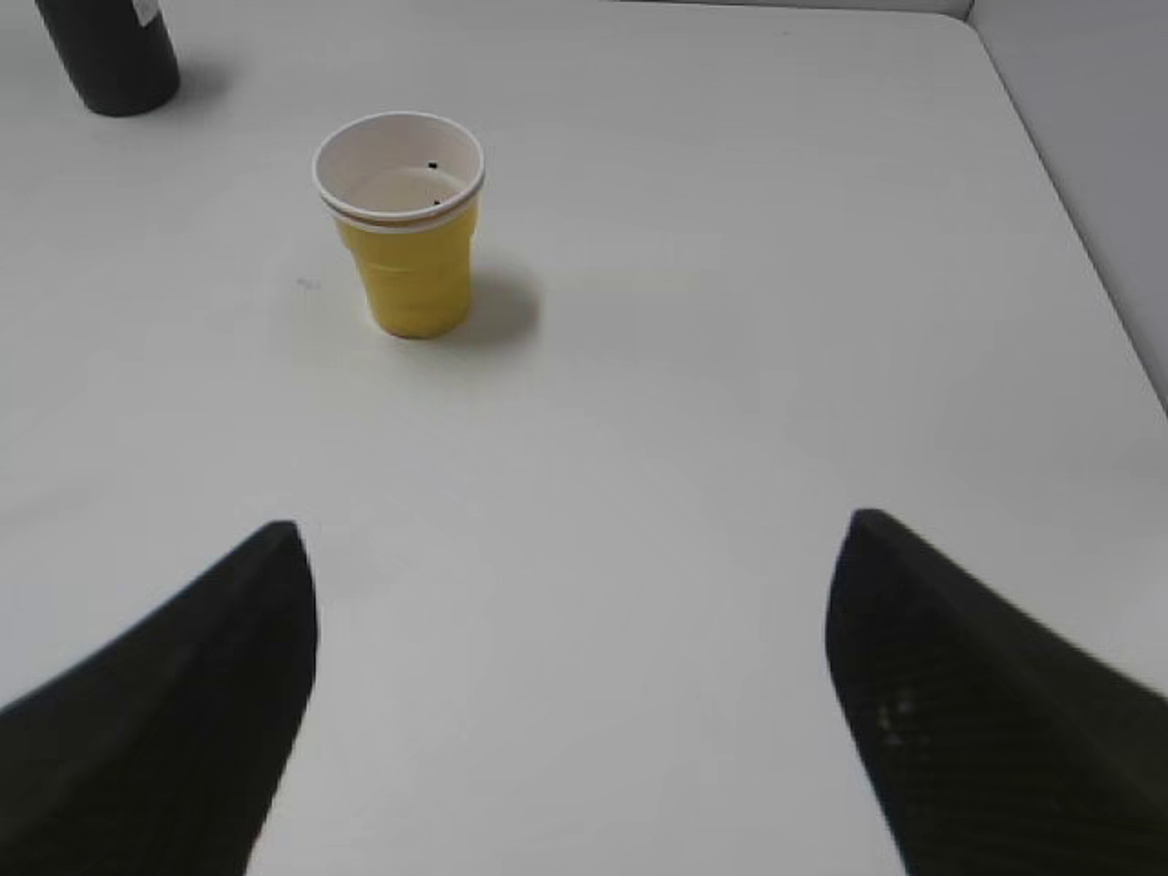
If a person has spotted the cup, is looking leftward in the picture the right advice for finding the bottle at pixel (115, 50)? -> yes
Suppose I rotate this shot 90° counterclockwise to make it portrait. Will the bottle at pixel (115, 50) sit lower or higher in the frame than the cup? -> lower
